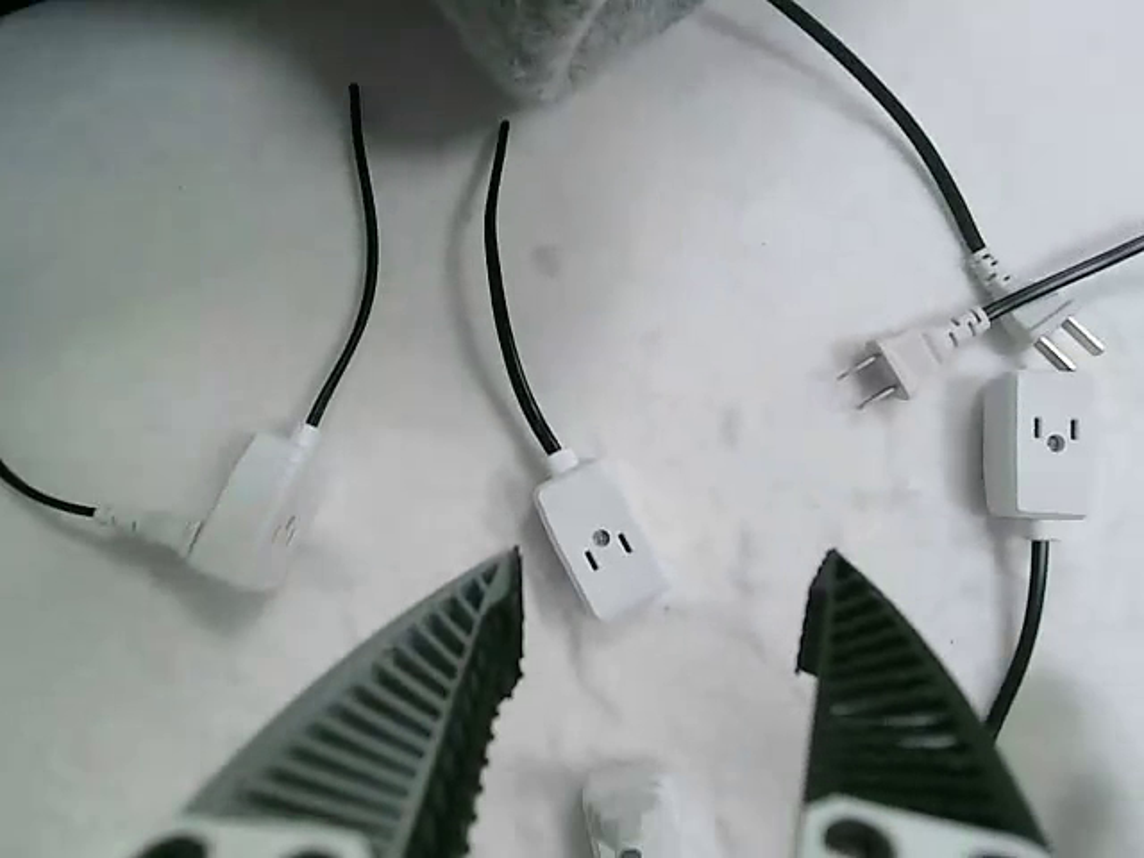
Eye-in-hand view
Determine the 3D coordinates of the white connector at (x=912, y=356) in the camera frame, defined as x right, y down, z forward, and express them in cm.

(11.8, -2.1, 27.0)

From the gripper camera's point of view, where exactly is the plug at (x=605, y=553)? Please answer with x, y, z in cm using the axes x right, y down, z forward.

(1.5, 4.2, 25.8)

